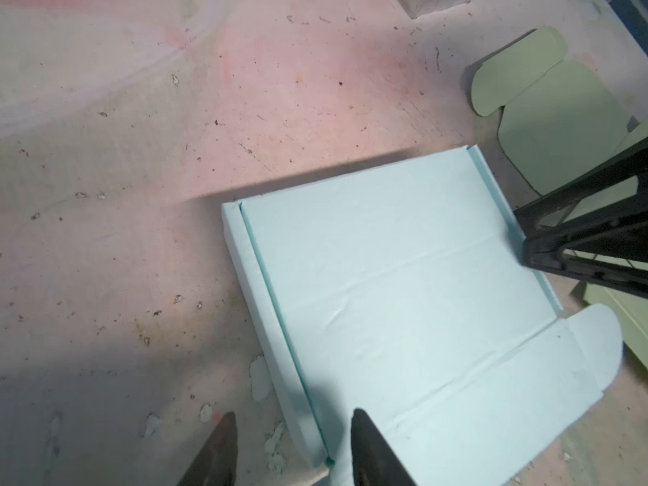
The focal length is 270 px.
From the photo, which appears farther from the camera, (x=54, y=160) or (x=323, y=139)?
(x=323, y=139)

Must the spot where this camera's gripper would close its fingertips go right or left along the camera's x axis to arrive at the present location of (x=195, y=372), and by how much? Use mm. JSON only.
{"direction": "left", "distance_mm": 51}

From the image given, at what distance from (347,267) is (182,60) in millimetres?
170

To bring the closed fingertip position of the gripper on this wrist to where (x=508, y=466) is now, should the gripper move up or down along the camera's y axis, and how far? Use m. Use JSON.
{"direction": "down", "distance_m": 0.031}

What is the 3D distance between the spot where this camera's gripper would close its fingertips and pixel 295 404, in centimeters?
0.7

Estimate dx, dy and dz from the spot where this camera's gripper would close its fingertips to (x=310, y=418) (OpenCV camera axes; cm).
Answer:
(0.7, 0.2, 0.6)

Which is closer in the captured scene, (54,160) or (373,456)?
(373,456)

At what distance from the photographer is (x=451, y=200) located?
16.1cm

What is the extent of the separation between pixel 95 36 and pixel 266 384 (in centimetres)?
21.9

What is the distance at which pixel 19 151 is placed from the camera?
12.6 centimetres

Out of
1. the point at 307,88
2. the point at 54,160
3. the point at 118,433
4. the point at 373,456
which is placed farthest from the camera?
the point at 307,88

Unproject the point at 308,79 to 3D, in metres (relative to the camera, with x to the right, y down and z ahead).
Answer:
(-0.014, -0.112, 0.212)

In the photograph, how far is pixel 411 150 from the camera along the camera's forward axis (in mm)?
225

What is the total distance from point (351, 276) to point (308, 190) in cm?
4.3

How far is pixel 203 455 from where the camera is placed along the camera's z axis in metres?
0.066

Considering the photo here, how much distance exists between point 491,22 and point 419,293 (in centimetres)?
33.5

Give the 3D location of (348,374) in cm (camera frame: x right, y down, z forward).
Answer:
(0.9, 4.9, 10.6)

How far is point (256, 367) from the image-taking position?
133mm

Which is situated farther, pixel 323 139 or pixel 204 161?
pixel 323 139

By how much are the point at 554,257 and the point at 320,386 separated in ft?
0.445

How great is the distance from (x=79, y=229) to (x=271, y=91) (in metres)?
0.144

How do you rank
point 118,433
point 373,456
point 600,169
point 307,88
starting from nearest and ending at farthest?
point 373,456 < point 118,433 < point 600,169 < point 307,88

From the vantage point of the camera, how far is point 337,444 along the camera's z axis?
0.313 feet

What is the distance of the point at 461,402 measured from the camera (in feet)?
0.396

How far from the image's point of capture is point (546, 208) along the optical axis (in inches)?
6.99

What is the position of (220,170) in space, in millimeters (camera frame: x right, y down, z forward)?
(-64, -40, 162)

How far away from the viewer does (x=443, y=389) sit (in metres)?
0.120
